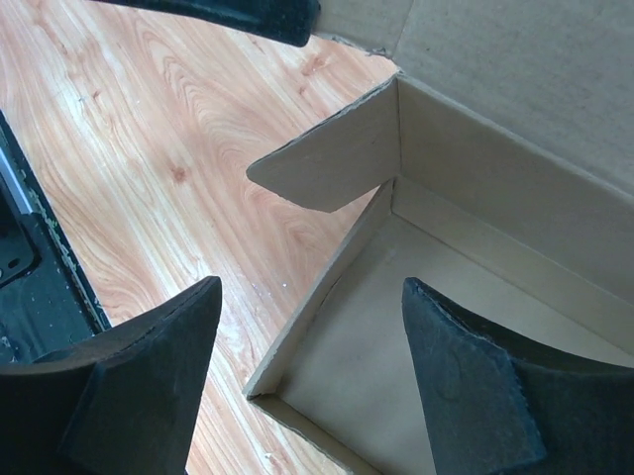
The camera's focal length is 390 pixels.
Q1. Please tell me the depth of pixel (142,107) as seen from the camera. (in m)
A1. The camera is 0.377 metres from pixel (142,107).

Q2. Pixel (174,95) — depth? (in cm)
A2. I'd estimate 37.8 centimetres.

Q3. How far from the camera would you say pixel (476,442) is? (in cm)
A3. Approximately 8.2 centimetres.

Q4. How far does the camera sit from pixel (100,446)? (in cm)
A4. It's 7.0 centimetres away.

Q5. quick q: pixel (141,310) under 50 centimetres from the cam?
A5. Yep

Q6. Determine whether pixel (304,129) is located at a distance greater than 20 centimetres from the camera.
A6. Yep

